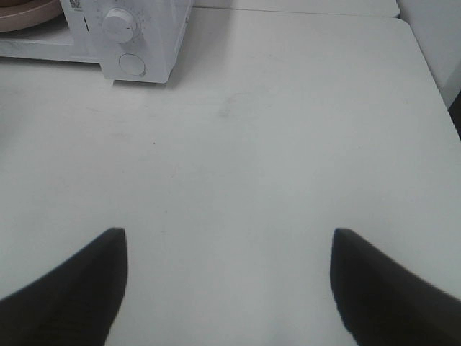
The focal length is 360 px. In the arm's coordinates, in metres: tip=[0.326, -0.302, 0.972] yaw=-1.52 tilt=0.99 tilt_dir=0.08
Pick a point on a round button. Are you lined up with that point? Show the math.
Round button: at (119, 23)
Spot straight below the gripper: below the image
Error right in the image ~ -0.132 m
Error up in the image ~ 0.339 m
Image right, in the arm's axes = (cos(yaw), sin(yaw)) = (cos(-1.52), sin(-1.52)) = (0.051, -0.999)
Image up, in the arm's axes = (-sin(yaw), cos(yaw)) = (0.999, 0.051)
Move = error right * image right + error up * image up = -0.132 * (0.051, -0.999) + 0.339 * (0.999, 0.051) = (0.332, 0.149) m
Target = tip + move = (0.326, -0.302) + (0.332, 0.149) = (0.658, -0.153) m
Distance to move = sqrt(0.332**2 + 0.149**2) = 0.364 m
Lined up (within 0.02 m)? 0.364 >= 0.02, so no
